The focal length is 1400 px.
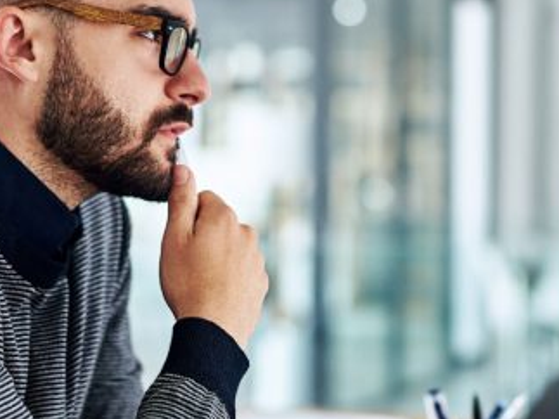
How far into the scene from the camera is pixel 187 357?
1.21 meters

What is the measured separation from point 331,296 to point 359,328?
229 mm

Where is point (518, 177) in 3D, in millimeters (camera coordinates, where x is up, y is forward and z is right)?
(149, 6591, 1115)

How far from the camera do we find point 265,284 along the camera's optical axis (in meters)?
1.34

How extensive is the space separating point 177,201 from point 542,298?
4.97 metres

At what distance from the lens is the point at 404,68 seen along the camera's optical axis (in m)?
5.84

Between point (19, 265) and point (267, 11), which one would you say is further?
point (267, 11)

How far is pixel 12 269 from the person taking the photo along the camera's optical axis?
1.26 m

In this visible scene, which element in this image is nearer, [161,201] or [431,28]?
[161,201]

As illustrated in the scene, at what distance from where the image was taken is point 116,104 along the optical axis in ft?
4.39

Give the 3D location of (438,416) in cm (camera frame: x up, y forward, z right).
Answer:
(-25, 170, 19)

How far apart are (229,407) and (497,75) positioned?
5.49 meters

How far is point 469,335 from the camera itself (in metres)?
6.23

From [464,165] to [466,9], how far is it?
726 millimetres

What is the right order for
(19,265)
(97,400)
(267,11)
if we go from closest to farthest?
(19,265), (97,400), (267,11)

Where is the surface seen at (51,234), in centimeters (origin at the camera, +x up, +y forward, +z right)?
(-2, 129, -21)

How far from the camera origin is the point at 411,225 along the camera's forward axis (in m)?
5.87

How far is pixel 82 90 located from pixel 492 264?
514cm

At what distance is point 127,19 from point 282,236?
13.4ft

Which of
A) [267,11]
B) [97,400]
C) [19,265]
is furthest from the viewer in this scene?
[267,11]

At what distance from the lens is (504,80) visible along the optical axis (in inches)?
258

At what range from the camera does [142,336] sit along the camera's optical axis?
210 inches

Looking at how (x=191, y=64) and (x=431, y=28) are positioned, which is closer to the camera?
(x=191, y=64)
